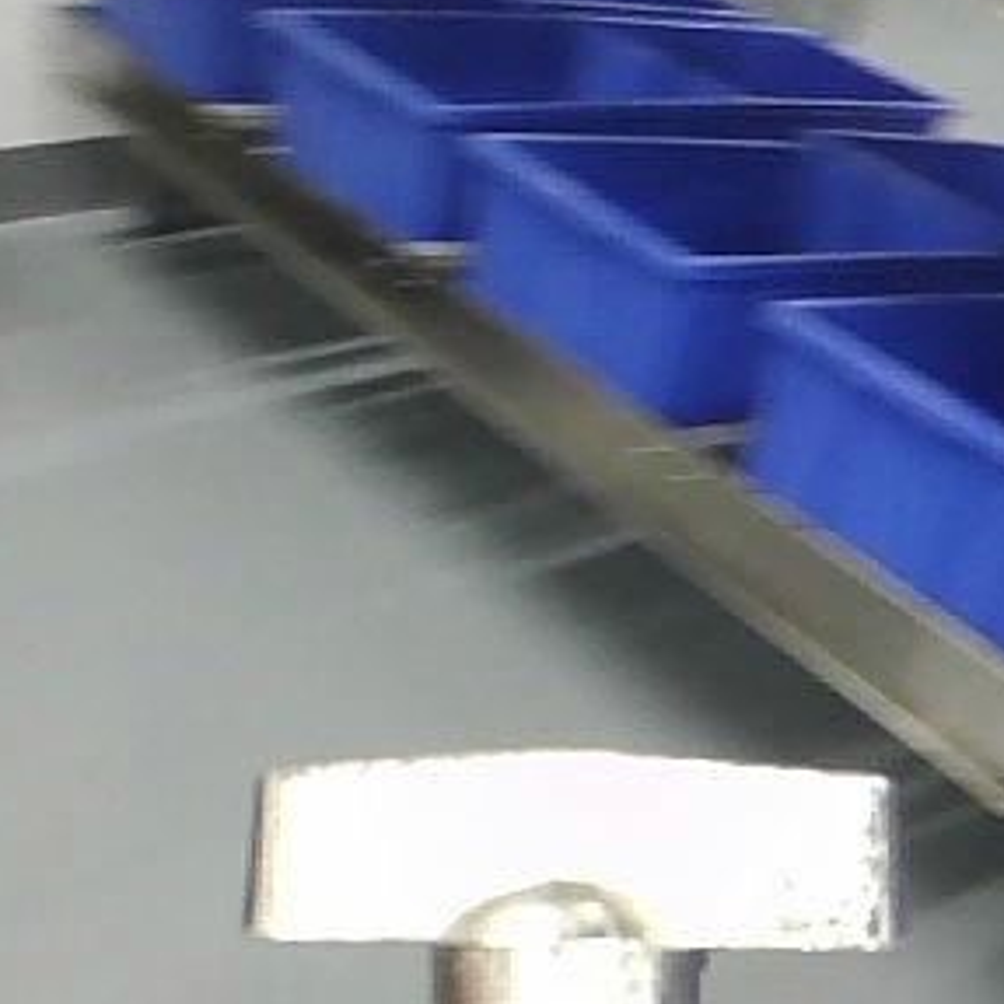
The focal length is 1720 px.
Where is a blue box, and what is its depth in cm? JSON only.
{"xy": [641, 257], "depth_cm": 158.0}
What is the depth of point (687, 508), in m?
1.599
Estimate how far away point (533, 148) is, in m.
1.794
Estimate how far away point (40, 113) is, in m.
2.597
